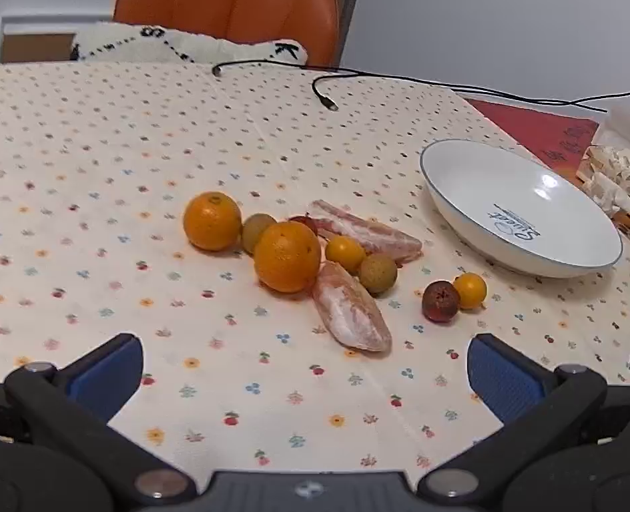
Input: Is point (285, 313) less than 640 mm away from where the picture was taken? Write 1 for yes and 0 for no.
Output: 1
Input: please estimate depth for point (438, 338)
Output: 305 mm
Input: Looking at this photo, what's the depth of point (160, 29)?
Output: 881 mm
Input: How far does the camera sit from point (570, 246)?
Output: 431 mm
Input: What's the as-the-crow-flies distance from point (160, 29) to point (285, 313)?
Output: 812 mm
